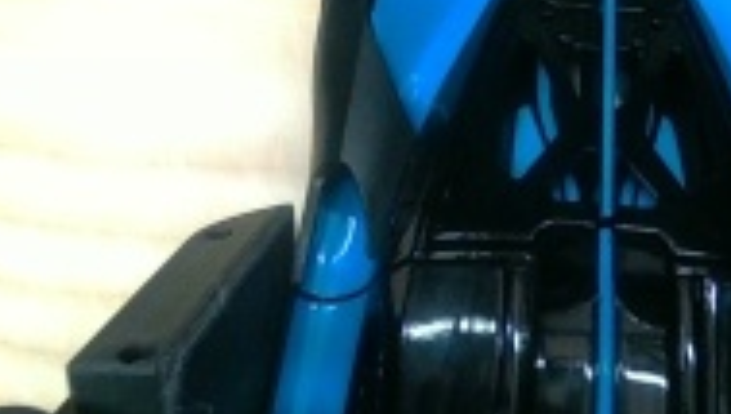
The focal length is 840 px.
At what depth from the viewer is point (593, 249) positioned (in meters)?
0.08

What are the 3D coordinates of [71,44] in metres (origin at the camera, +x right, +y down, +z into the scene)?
(-0.050, -0.028, 0.154)

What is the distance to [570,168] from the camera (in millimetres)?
84

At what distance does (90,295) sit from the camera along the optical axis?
5.29 inches

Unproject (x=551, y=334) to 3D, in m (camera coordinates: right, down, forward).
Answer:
(0.018, 0.012, 0.079)

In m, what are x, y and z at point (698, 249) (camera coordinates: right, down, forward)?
(0.033, 0.004, 0.080)

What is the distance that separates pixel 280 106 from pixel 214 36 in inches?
0.74

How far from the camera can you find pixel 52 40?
0.15m

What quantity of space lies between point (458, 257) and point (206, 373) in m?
0.03

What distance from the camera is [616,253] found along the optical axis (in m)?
0.08

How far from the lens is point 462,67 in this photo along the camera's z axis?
87 mm

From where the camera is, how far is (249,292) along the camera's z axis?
0.259 feet

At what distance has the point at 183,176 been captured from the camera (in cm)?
13.9

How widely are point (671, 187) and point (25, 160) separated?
107 mm

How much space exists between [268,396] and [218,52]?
0.267 feet

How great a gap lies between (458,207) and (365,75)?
17 mm

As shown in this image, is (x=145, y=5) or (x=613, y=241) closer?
(x=613, y=241)

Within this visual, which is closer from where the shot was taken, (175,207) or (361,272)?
(361,272)

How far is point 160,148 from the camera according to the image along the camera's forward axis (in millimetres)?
142

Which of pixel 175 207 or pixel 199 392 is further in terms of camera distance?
pixel 175 207
